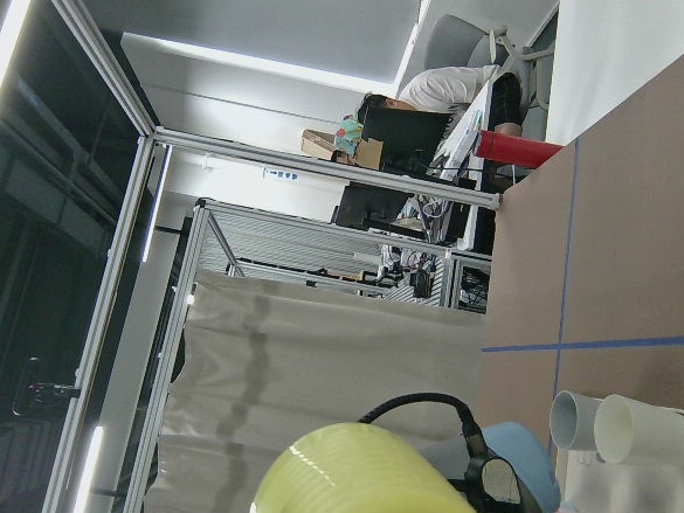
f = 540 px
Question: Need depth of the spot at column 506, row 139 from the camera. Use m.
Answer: 1.257

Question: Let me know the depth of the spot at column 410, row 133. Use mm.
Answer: 2164

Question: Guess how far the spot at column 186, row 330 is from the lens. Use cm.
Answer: 185.9

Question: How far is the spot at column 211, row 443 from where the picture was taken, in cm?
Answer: 179.4

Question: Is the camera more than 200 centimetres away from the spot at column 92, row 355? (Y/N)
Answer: N

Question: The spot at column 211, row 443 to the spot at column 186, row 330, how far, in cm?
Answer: 38.7

